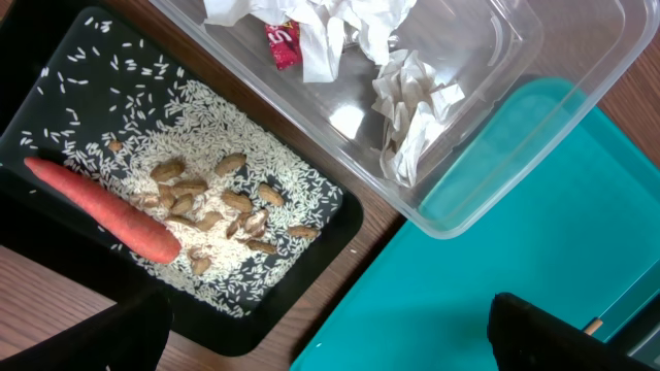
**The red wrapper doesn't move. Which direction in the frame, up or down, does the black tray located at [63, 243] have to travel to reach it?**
up

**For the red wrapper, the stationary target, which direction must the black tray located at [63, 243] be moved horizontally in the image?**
right

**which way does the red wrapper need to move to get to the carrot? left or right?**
left

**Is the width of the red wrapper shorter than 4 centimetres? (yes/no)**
Yes

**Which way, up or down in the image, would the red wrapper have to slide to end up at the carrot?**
down

